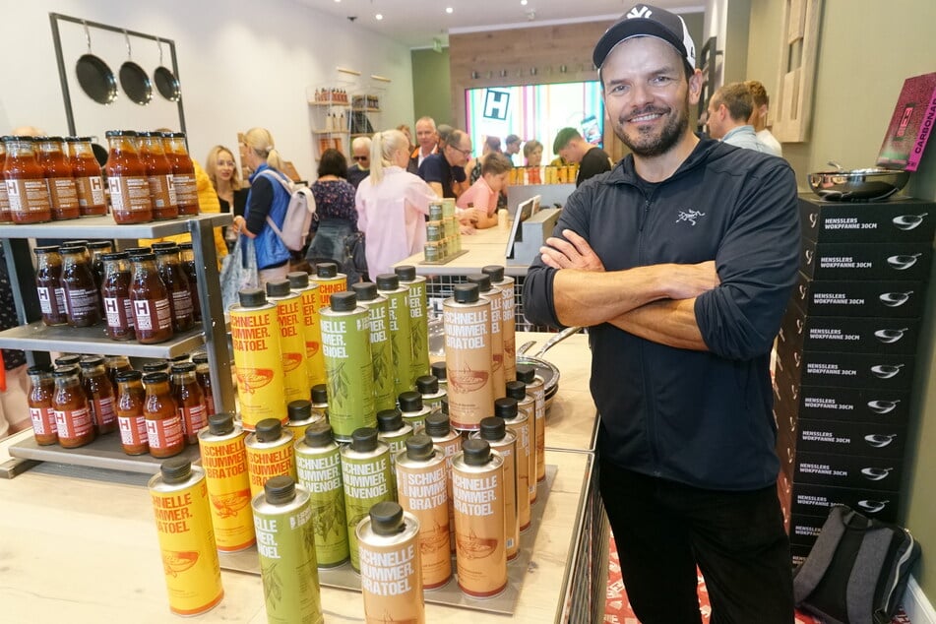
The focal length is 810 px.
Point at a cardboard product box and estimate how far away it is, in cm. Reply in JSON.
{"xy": [846, 334], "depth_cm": 221.9}
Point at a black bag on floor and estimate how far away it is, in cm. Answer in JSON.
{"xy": [855, 569], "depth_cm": 208.3}
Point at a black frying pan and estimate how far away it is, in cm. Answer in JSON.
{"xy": [95, 76], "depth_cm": 440.8}
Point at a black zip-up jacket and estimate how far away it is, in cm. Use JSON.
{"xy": [730, 317], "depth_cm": 144.3}
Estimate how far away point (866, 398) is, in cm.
220.7
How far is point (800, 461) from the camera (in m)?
2.32
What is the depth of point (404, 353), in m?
1.45
